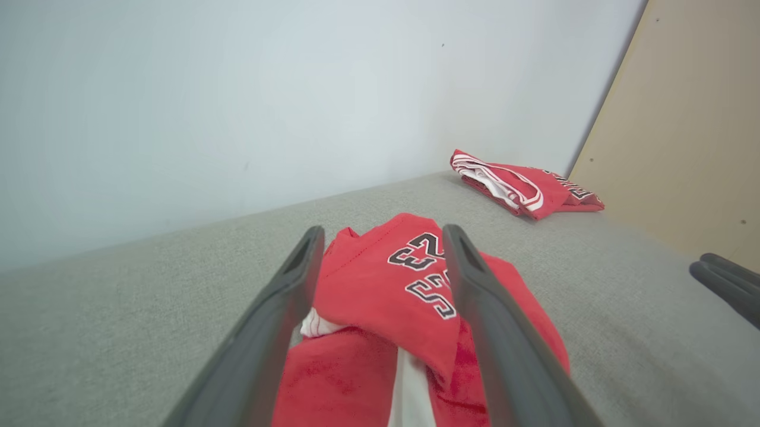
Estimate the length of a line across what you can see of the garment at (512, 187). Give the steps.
Actual size: about 22.9 cm
Opposite edges: (462, 176), (602, 209)
Size in the image = sqrt((602 - 462)^2 + (209 - 176)^2) = 144 px
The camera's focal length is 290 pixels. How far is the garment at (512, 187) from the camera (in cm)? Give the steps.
Distance = focal length * actual size / size in the image = 290 * 22.9 / 144 = 46.1 cm
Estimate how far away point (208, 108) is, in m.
0.389
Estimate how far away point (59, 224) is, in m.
0.351
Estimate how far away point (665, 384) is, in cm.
21.7
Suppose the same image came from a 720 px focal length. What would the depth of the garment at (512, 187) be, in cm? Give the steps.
Distance = focal length * actual size / size in the image = 720 * 22.9 / 144 = 114.5 cm
